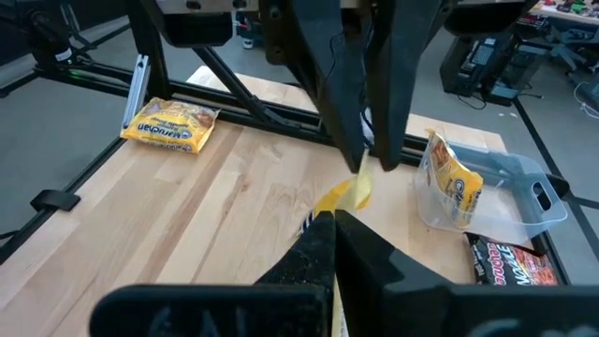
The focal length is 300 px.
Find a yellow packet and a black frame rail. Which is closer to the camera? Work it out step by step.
Yellow packet: pixel (171, 125), depth ≈ 53.4 cm
Black frame rail: pixel (248, 111), depth ≈ 62.1 cm
Comparison: 53.4 < 62.1
Answer: yellow packet
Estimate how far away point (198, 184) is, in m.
0.49
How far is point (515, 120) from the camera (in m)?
2.44
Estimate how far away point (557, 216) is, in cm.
45.0
